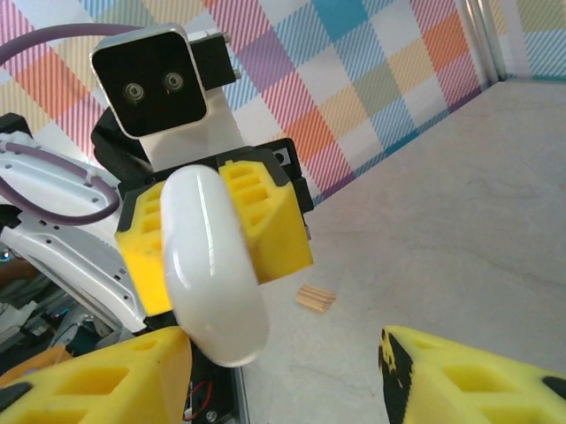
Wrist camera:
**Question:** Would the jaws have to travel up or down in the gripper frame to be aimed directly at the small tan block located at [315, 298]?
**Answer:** You'd move down.

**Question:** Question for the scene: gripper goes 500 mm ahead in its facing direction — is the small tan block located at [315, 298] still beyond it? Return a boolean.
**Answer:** false

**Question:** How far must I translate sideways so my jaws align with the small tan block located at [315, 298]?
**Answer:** That's 2.0 in right.

